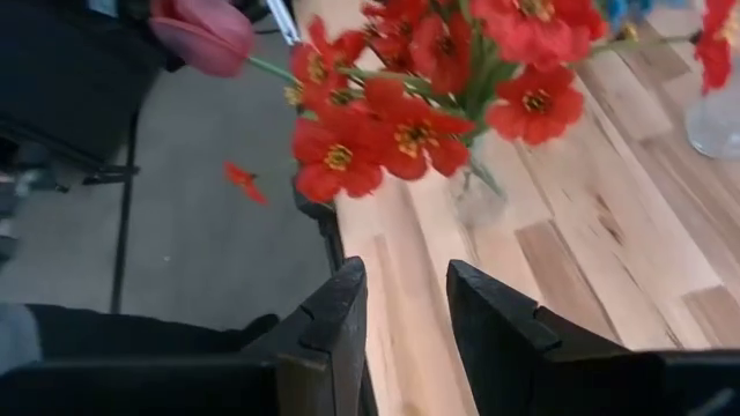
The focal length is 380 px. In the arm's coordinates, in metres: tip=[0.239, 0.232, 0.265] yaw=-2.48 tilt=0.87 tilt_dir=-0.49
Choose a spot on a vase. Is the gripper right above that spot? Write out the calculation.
Vase: at (712, 116)
Where the gripper would land: (521, 340)
Offset right in the image ≈ 0.182 m
Offset up in the image ≈ 0.172 m
Image right, in the arm's axes = (cos(yaw), sin(yaw)) = (cos(-2.48), sin(-2.48)) = (-0.789, -0.614)
Image up, in the arm's axes = (-sin(yaw), cos(yaw)) = (0.614, -0.789)
Move = offset right · image right + offset up · image up = 0.182 · (-0.789, -0.614) + 0.172 · (0.614, -0.789) = (-0.038, -0.247) m
New position = tip + move = (0.239, 0.232) + (-0.038, -0.247) = (0.201, -0.015) m
Distance to move = √((-0.038)² + (-0.247)²) = 0.250 m
Lined up (within 0.02 m)? 0.250 ≥ 0.02, so no
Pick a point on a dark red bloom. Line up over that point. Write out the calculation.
Dark red bloom: at (544, 105)
Where the gripper would land: (521, 340)
Offset right in the image ≈ 0.045 m
Offset up in the image ≈ 0.075 m
Image right, in the arm's axes = (cos(yaw), sin(yaw)) = (cos(-2.48), sin(-2.48)) = (-0.789, -0.614)
Image up, in the arm's axes = (-sin(yaw), cos(yaw)) = (0.614, -0.789)
Move = offset right · image right + offset up · image up = 0.045 · (-0.789, -0.614) + 0.075 · (0.614, -0.789) = (0.011, -0.087) m
New position = tip + move = (0.239, 0.232) + (0.011, -0.087) = (0.250, 0.145) m
Distance to move = √(0.011² + (-0.087)²) = 0.088 m
Already lined up (within 0.02 m)? 0.088 ≥ 0.02, so no
